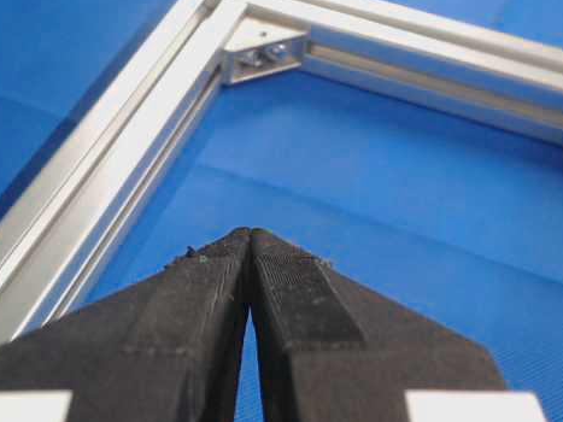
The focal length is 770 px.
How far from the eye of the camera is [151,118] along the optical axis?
1.002 ft

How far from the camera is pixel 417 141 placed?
1.109 ft

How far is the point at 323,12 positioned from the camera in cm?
36.0

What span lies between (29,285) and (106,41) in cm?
16.1

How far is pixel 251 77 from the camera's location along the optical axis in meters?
0.35

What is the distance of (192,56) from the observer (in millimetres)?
334

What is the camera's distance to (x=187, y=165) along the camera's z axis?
0.32 metres

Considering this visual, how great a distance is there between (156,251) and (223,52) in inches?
4.25

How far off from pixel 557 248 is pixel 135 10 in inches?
9.13

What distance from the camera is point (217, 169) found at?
314 mm

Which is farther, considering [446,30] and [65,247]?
[446,30]

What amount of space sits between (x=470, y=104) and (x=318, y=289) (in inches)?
10.48

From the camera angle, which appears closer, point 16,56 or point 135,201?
point 135,201

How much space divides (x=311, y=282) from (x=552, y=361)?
19.4 centimetres

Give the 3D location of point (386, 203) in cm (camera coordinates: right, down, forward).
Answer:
(4.2, -0.3, 31.0)

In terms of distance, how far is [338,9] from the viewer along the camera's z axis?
37.1 cm

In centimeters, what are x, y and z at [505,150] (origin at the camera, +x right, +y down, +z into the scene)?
(9.8, -2.7, 34.0)

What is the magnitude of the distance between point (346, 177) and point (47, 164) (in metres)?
0.12

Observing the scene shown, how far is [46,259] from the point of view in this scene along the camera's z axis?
0.838 ft

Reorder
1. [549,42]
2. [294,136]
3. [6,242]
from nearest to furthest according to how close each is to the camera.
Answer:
[6,242]
[294,136]
[549,42]

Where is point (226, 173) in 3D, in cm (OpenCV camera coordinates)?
(-2.3, -1.6, 31.3)

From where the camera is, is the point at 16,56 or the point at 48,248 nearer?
the point at 48,248

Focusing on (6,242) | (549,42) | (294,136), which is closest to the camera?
(6,242)
